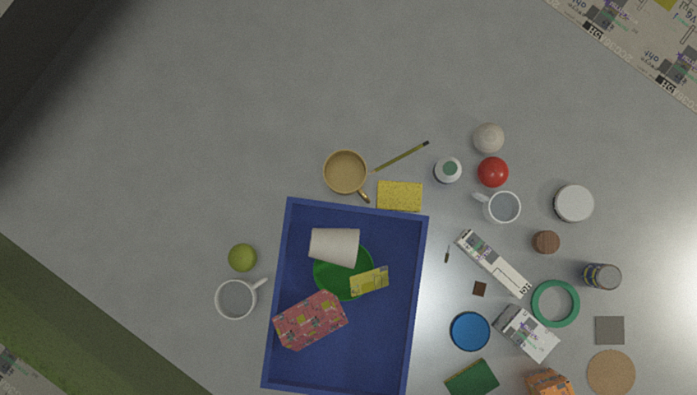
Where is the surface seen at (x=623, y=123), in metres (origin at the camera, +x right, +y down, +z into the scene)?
(0.595, -0.159, 2.174)

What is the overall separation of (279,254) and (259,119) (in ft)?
0.998

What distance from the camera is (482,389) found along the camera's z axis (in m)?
2.113

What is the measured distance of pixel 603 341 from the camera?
2.148m

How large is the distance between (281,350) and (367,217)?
0.338 m

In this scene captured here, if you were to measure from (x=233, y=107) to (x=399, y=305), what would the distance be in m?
0.557

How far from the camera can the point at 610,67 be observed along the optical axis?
217.9cm

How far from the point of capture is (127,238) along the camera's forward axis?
2.163 metres

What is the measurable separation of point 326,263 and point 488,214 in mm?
360

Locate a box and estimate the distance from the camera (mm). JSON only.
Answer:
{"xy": [492, 263], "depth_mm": 2066}

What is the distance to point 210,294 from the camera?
84.96 inches

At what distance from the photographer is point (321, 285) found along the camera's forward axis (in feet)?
7.017

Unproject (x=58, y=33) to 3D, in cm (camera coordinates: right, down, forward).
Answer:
(-60.9, -34.5, 211.2)

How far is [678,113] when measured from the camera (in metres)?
2.175

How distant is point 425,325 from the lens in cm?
215.5
